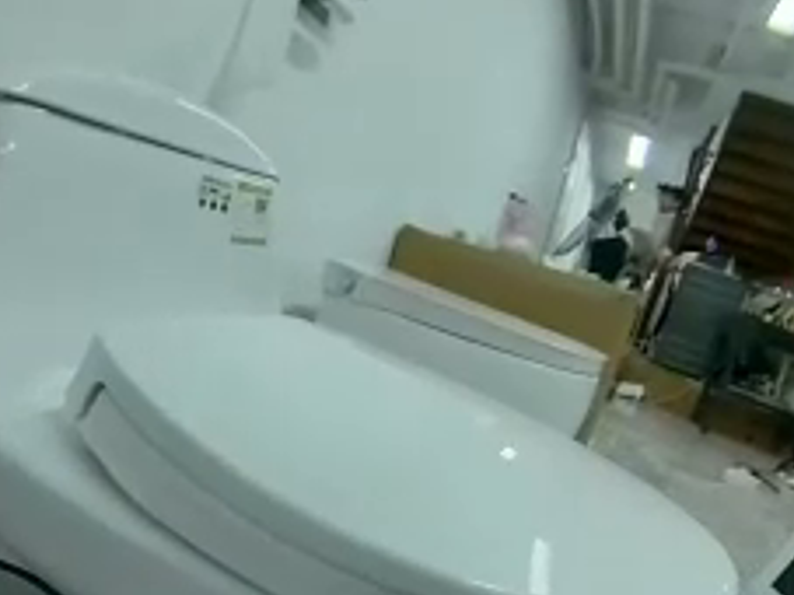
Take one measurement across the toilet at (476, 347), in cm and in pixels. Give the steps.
Real size ≈ 67.1 cm
Endpoints: (327, 284), (594, 398)
Size in the image = √((594 - 327)² + (398 - 284)²) = 290 px
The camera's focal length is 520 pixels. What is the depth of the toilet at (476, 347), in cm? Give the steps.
Depth = focal length × real size / size in the image = 520 × 67.1 / 290 = 120.3 cm
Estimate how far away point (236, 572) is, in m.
0.246
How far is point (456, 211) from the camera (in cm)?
230.9
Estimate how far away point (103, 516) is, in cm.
27.0
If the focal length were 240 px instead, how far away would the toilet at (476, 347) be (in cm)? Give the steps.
Depth = focal length × real size / size in the image = 240 × 67.1 / 290 = 55.5 cm
